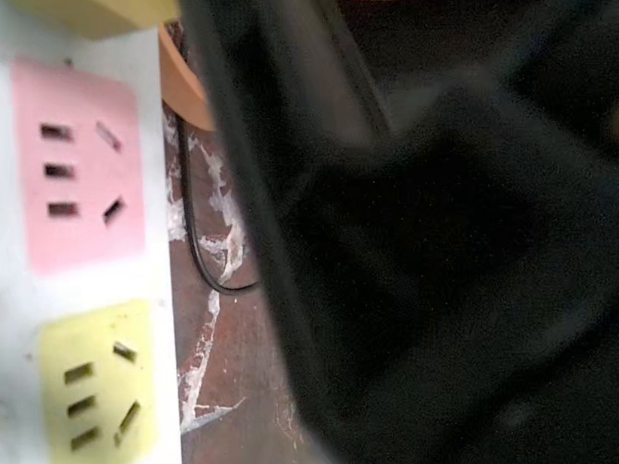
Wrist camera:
Looking through the camera, the spot at (x=71, y=274) is about 9 cm away.
Measured from the camera, the spot at (x=141, y=81) is 11 cm away.
The camera's distance to the spot at (x=180, y=253) comes out to 18 cm.
Checking the spot at (x=172, y=192) against the spot at (x=40, y=89), the one with less depth is the spot at (x=40, y=89).
From the lens, the spot at (x=51, y=49) is about 8 cm away.
The spot at (x=210, y=213) has a depth from the camera of 20 cm.
